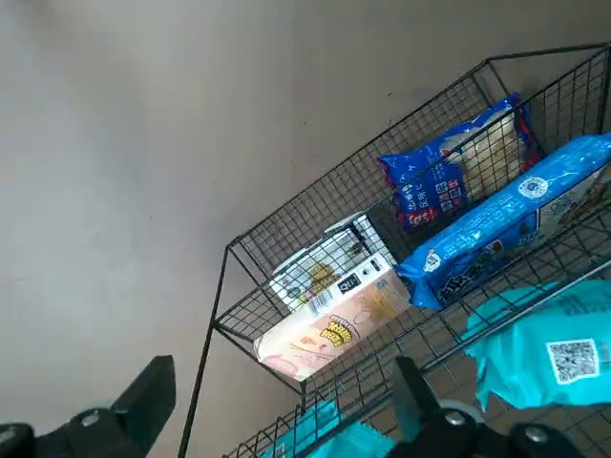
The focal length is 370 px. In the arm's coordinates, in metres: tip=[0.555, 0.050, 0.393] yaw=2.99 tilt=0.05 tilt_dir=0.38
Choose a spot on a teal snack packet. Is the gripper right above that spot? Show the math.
Teal snack packet: pixel (546, 360)
Where the gripper would land: (314, 230)
Error right in the picture ≈ 0.100 m
Error up in the picture ≈ 0.007 m, ignoring height (the point only appears below the landing spot because of the viewpoint)
Picture right, in the arm's axes = (cos(yaw), sin(yaw)) = (cos(2.99), sin(2.99)) = (-0.989, 0.151)
Picture up, in the arm's axes = (-sin(yaw), cos(yaw)) = (-0.151, -0.989)
Move = error right × picture right + error up × picture up = 0.100 × (-0.989, 0.151) + 0.007 × (-0.151, -0.989) = (-0.100, 0.008) m
New position = tip + move = (0.555, 0.050) + (-0.100, 0.008) = (0.455, 0.058) m
Distance to move = √((-0.100)² + 0.008²) = 0.100 m
Lined up (within 0.02 m)? 0.100 ≥ 0.02, so no
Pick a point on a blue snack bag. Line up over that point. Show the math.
Blue snack bag: pixel (516, 219)
Where the gripper would land: (314, 230)
Error right in the picture ≈ 0.182 m
Error up in the picture ≈ 0.038 m
Picture right, in the arm's axes = (cos(yaw), sin(yaw)) = (cos(2.99), sin(2.99)) = (-0.989, 0.151)
Picture up, in the arm's axes = (-sin(yaw), cos(yaw)) = (-0.151, -0.989)
Move = error right × picture right + error up × picture up = 0.182 × (-0.989, 0.151) + 0.038 × (-0.151, -0.989) = (-0.186, -0.010) m
New position = tip + move = (0.555, 0.050) + (-0.186, -0.010) = (0.369, 0.040) m
Distance to move = √((-0.186)² + (-0.010)²) = 0.186 m
Lined up already (within 0.02 m)? 0.186 ≥ 0.02, so no
